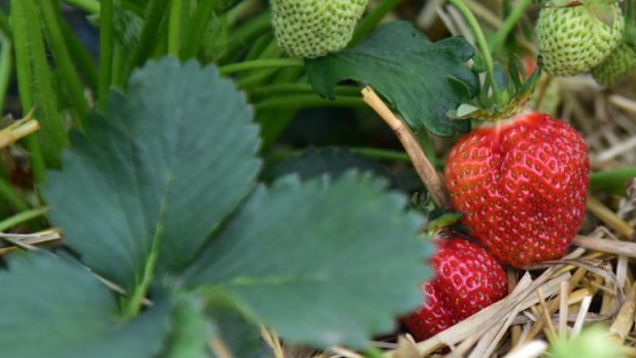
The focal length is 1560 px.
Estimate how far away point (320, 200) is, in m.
0.362
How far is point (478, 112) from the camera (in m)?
0.440
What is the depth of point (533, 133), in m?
0.435
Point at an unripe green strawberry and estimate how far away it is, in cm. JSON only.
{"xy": [581, 21], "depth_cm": 42.9}
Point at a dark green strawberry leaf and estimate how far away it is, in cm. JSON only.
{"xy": [319, 259], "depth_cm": 35.4}
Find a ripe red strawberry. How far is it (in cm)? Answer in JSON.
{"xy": [521, 187], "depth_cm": 43.3}
